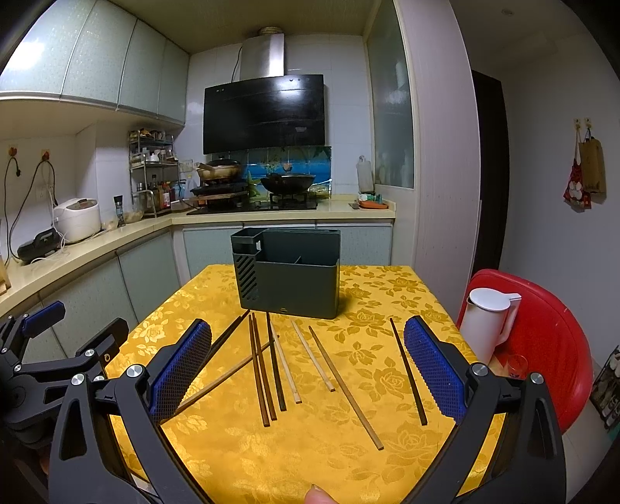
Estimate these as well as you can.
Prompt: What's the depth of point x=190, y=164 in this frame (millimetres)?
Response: 1589mm

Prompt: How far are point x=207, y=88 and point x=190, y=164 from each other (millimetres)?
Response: 606mm

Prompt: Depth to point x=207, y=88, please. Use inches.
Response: 50.8in

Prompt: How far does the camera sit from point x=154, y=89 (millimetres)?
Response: 1022mm

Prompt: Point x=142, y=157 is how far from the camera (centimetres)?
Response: 114.2cm

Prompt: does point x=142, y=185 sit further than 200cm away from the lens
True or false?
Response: false

